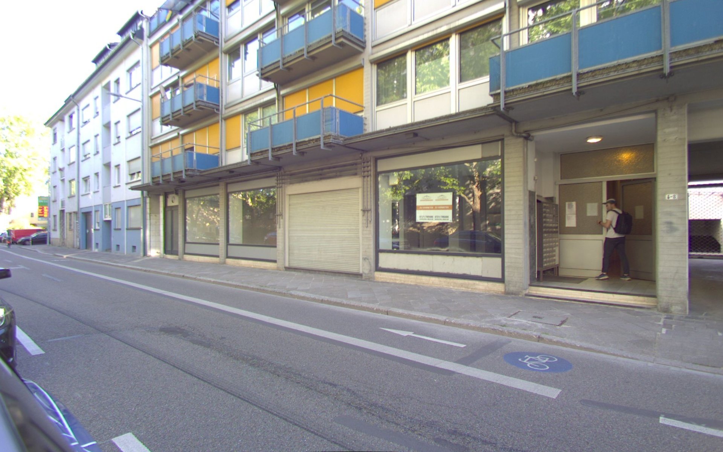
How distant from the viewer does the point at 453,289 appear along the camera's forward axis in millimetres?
8817

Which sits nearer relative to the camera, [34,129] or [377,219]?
[377,219]

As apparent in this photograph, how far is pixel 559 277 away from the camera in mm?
9082

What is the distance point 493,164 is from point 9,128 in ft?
331

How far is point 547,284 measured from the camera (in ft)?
26.0

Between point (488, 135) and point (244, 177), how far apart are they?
9659mm

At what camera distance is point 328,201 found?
11.8m

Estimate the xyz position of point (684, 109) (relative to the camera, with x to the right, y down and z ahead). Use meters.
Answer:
(5.33, -1.83, 6.10)

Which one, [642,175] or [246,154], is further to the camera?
[246,154]

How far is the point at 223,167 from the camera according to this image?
15.8 m

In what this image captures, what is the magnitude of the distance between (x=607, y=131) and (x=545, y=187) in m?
2.11

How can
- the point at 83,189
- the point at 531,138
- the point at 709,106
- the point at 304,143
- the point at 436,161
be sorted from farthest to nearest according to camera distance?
the point at 83,189
the point at 304,143
the point at 436,161
the point at 531,138
the point at 709,106

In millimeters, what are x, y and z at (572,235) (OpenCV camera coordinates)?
(5399, 254, 9368)

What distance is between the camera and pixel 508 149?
313 inches

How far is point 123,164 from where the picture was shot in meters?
24.0

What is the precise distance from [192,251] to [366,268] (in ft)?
36.0

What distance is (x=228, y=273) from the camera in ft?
42.5

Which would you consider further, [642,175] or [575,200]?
[575,200]

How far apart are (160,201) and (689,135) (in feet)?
69.1

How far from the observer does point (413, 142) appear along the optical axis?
375 inches

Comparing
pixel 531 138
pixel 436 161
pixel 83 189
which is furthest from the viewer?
pixel 83 189

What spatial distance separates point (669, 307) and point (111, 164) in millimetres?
29760

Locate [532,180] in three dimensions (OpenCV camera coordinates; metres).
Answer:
(3.79, -0.93, 8.05)
